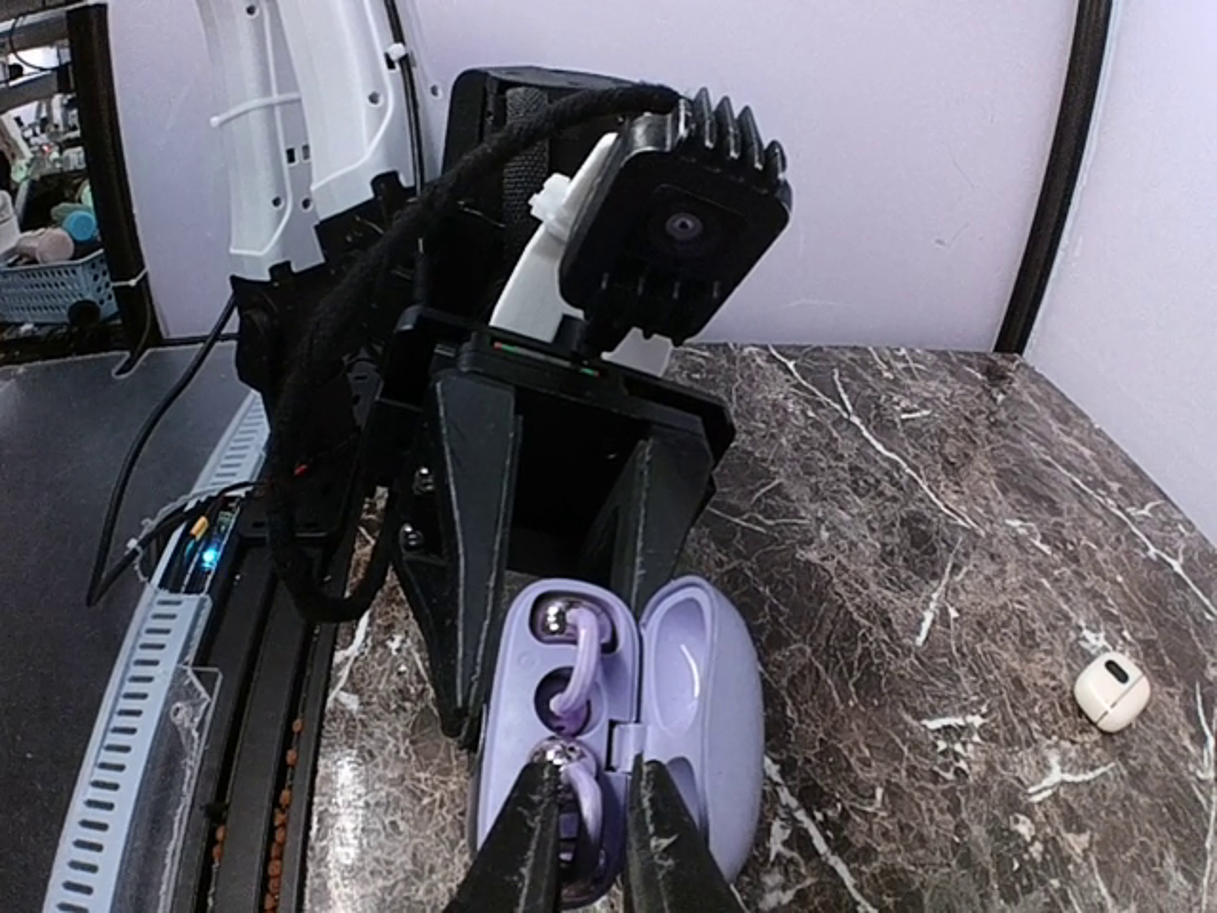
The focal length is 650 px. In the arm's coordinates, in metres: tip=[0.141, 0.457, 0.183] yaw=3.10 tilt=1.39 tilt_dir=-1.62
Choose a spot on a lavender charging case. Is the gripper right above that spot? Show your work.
Lavender charging case: at (708, 714)
Where the gripper would land: below the image
Gap right in the image ≈ 0.019 m
Gap up in the image ≈ 0.011 m
Image right, in the arm's axes = (cos(yaw), sin(yaw)) = (cos(3.10), sin(3.10)) = (-0.999, 0.042)
Image up, in the arm's axes = (-sin(yaw), cos(yaw)) = (-0.042, -0.999)
Move = gap right · image right + gap up · image up = 0.019 · (-0.999, 0.042) + 0.011 · (-0.042, -0.999) = (-0.019, -0.010) m
Goal = tip + move = (0.141, 0.457) + (-0.019, -0.010) = (0.122, 0.447) m
Distance to move = √((-0.019)² + (-0.010)²) = 0.021 m
Lined up (within 0.02 m)? 0.021 ≥ 0.02, so no
